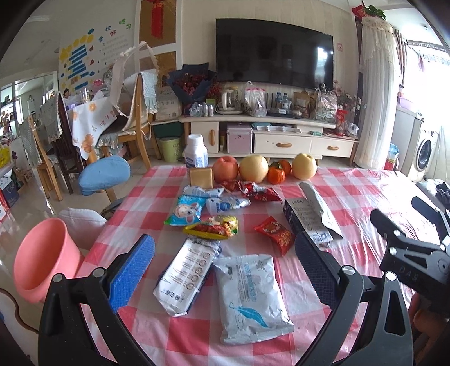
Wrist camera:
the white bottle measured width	6 centimetres.
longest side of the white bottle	9 centimetres.
